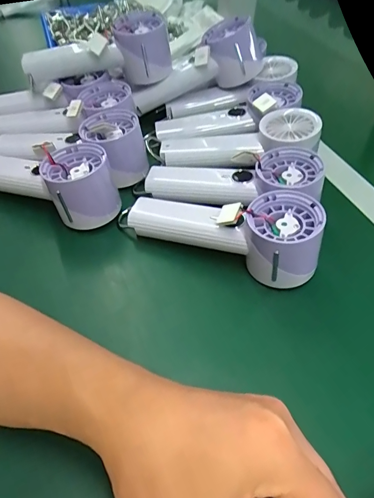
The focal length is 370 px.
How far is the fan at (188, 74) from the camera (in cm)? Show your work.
Opposite edges: (133, 93), (262, 50)
Actual size ≈ 17.1 cm
Apparent size = √((262 − 133)² + (93 − 50)²) = 136 px
Depth = focal length × actual size ÷ apparent size = 370 × 17.1 ÷ 136 = 46.5 cm
